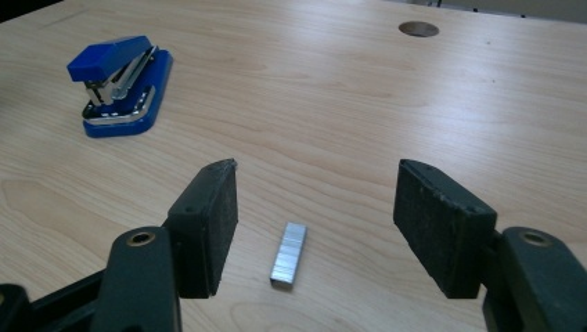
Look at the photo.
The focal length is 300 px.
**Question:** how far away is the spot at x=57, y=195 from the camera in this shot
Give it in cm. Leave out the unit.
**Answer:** 21.2

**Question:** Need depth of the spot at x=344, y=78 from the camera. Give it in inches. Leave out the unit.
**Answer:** 12.1

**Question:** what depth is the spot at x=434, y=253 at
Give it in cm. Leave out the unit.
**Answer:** 7.7

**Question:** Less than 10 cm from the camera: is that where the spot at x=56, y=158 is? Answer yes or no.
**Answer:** No.

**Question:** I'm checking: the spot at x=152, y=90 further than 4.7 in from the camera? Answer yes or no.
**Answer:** Yes.

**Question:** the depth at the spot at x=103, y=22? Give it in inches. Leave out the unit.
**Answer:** 16.7

